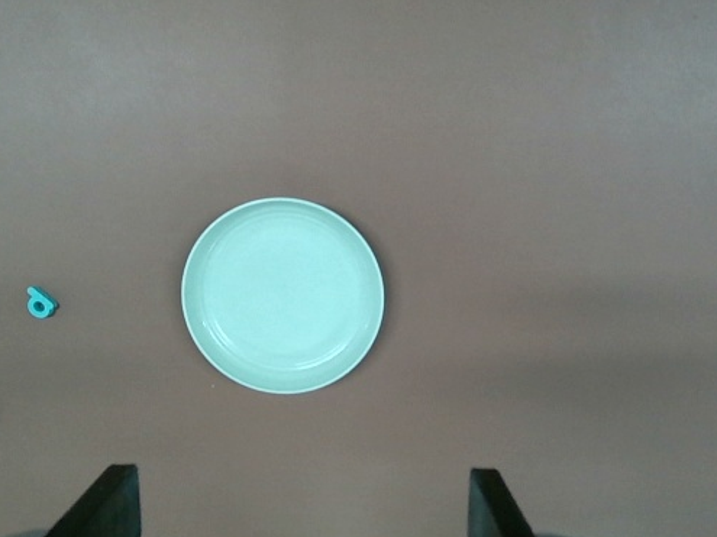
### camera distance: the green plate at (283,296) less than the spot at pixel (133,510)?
No

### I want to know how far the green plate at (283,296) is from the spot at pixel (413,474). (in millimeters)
243 millimetres

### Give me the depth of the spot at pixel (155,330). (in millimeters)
583 millimetres

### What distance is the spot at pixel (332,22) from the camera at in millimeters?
522 millimetres

